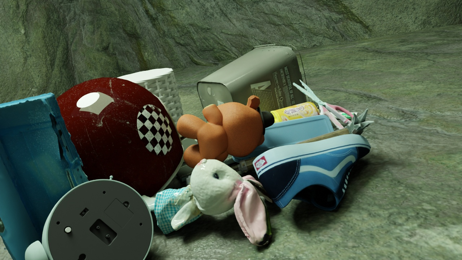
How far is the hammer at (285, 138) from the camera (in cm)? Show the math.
Edge pixels: (184, 150), (362, 116)
Actual span across the view ≈ 31.8 cm
Span in the image = sqrt((362 - 184)^2 + (150 - 116)^2) = 181 px
Focal length ≈ 330 px
Distance = focal length * actual span / span in the image = 330 * 31.8 / 181 = 58.0 cm
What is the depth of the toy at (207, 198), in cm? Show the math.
Edge pixels: (142, 197), (267, 213)
Actual span across the view ≈ 18.1 cm
Span in the image = sqrt((267 - 142)^2 + (213 - 197)^2) = 126 px
Distance = focal length * actual span / span in the image = 330 * 18.1 / 126 = 47.4 cm
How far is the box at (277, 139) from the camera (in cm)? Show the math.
Edge pixels: (232, 156), (332, 125)
Actual span across the view ≈ 21.0 cm
Span in the image = sqrt((332 - 232)^2 + (156 - 125)^2) = 105 px
Distance = focal length * actual span / span in the image = 330 * 21.0 / 105 = 66.0 cm
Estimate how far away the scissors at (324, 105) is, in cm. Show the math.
Edge pixels: (294, 82), (345, 123)
Actual span across the view ≈ 14.2 cm
Span in the image = sqrt((345 - 294)^2 + (123 - 82)^2) = 65 px
Distance = focal length * actual span / span in the image = 330 * 14.2 / 65 = 72.1 cm
